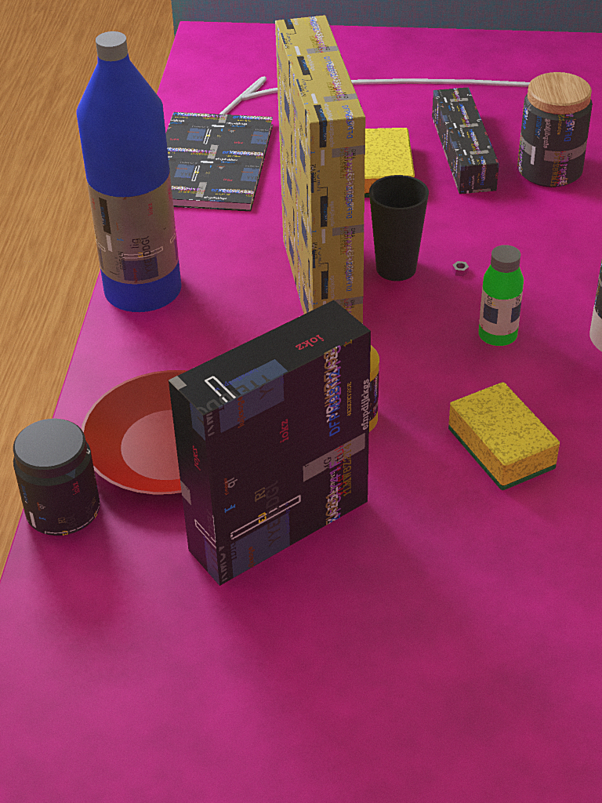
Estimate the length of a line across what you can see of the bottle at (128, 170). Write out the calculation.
True size: about 8.5 cm
Edges: (86, 176), (168, 166)
Size in the image = sqrt((168 - 86)^2 + (176 - 166)^2) = 83 px
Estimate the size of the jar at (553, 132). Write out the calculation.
True size: about 13.5 cm
Edges: (546, 186), (562, 72)
Size in the image = sqrt((562 - 546)^2 + (186 - 72)^2) = 115 px
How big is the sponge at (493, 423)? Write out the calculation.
True size: about 10.4 cm
Edges: (469, 395), (538, 475)
Size in the image = sqrt((538 - 469)^2 + (475 - 395)^2) = 106 px
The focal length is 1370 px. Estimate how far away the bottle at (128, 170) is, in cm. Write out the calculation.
Depth = focal length * true size / size in the image = 1370 * 8.5 / 83 = 140.3 cm
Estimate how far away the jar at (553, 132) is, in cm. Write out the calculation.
Depth = focal length * true size / size in the image = 1370 * 13.5 / 115 = 160.8 cm
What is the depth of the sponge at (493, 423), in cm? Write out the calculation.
Depth = focal length * true size / size in the image = 1370 * 10.4 / 106 = 134.4 cm
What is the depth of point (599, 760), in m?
1.106
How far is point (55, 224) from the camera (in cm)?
312.1
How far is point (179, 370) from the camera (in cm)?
141.8
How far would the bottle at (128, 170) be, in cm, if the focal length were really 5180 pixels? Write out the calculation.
Depth = focal length * true size / size in the image = 5180 * 8.5 / 83 = 530.5 cm
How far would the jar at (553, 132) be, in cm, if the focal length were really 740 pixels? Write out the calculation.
Depth = focal length * true size / size in the image = 740 * 13.5 / 115 = 86.9 cm
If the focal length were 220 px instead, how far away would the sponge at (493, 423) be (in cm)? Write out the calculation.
Depth = focal length * true size / size in the image = 220 * 10.4 / 106 = 21.6 cm
